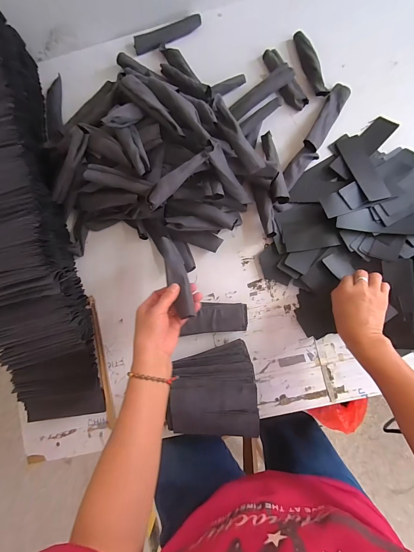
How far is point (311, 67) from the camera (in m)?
0.560
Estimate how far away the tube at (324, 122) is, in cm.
56.1
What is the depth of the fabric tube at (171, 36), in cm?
61.2
